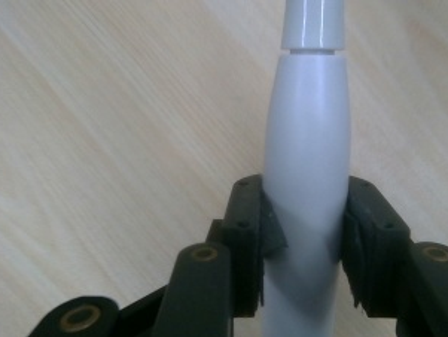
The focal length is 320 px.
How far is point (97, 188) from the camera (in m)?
0.152
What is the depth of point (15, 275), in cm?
15.3
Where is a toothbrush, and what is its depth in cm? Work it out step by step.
Position in the image: (307, 151)
Opposite edges: (264, 178), (347, 179)
Size in pixels = sqrt((347 - 264)^2 + (179 - 178)^2) = 83 px
Physical size ≈ 2.3 cm
Depth = focal length * physical size / size in pixels = 320 * 2.3 / 83 = 8.9 cm
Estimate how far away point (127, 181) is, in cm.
15.1
